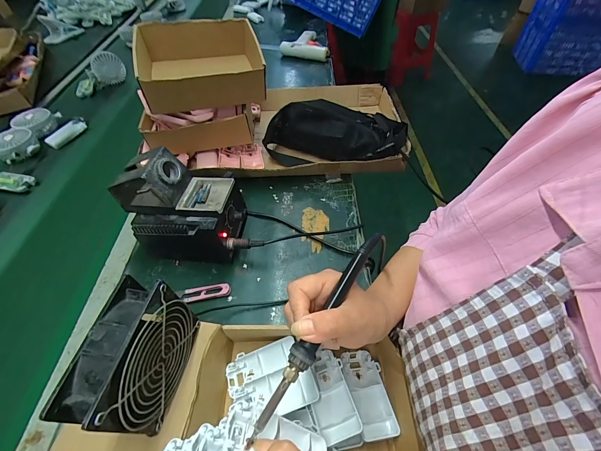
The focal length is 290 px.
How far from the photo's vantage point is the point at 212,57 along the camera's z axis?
62.9 centimetres

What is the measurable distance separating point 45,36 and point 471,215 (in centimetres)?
178.2

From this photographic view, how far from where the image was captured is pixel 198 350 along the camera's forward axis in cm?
34.6

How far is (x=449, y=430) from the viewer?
8.45 inches

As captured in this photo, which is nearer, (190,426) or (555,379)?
(555,379)

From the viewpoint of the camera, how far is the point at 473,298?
0.231 m

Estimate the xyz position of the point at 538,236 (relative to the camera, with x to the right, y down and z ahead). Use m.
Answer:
(0.174, 0.008, 0.213)

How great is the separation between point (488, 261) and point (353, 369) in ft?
0.722

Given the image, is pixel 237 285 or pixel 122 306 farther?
pixel 237 285

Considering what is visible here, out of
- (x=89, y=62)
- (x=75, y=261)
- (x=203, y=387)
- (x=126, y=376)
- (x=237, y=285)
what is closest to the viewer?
(x=126, y=376)

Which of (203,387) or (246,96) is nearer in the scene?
(203,387)

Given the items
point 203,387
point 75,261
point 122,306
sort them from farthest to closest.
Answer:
point 75,261, point 203,387, point 122,306

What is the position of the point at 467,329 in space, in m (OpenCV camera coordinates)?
(0.131, 0.082, 0.229)

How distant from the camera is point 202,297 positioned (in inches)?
17.34

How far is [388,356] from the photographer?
1.171ft

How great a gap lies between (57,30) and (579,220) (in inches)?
70.69

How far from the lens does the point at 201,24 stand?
1.906 feet

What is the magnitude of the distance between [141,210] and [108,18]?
4.841ft

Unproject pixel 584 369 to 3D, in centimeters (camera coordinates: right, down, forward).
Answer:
(15.5, 7.9, 15.9)

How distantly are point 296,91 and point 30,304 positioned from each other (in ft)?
2.331

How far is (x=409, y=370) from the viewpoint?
274mm

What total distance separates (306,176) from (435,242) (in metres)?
0.381

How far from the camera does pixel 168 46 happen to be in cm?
59.8
